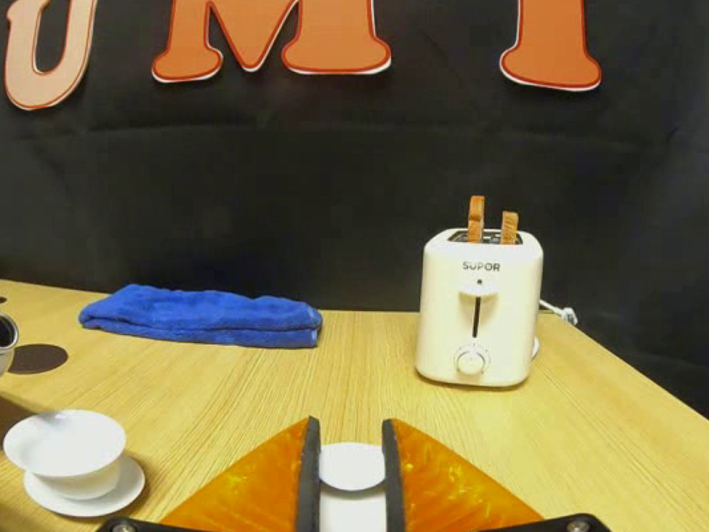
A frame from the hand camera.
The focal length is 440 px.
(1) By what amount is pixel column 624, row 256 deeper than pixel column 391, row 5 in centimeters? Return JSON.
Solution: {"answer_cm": 7.8}
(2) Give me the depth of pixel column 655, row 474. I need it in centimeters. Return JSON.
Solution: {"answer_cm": 23.3}
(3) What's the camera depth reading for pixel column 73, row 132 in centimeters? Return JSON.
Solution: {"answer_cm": 62.7}
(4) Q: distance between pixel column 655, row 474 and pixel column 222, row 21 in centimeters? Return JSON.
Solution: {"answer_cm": 81.6}
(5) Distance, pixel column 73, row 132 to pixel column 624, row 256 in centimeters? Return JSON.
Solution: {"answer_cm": 98.0}
